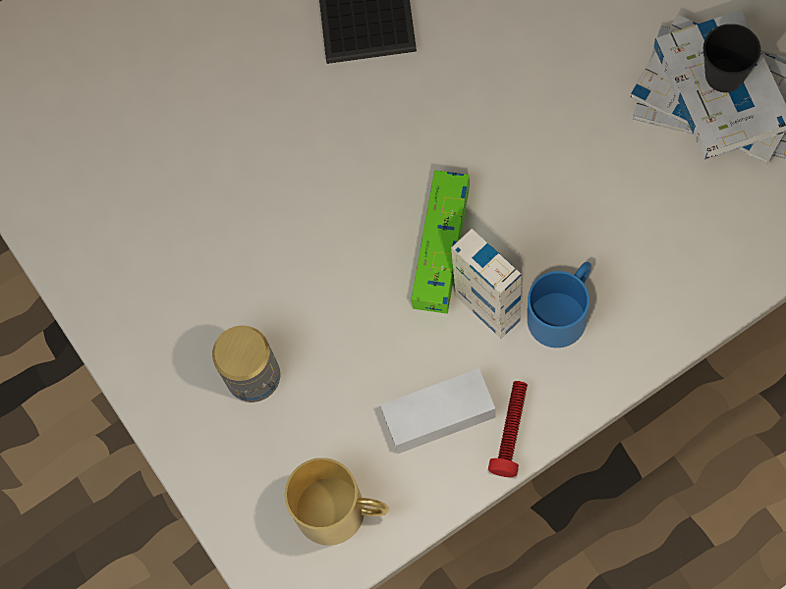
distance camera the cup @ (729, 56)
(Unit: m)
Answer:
2.17 m
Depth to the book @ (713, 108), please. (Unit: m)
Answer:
2.16 m
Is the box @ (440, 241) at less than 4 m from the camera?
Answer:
Yes
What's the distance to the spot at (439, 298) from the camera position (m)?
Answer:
2.10 m
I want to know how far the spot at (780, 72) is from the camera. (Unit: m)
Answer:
2.20 m
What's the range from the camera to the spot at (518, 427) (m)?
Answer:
2.06 m
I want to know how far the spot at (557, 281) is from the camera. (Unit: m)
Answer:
2.09 m
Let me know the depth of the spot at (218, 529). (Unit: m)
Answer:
2.06 m
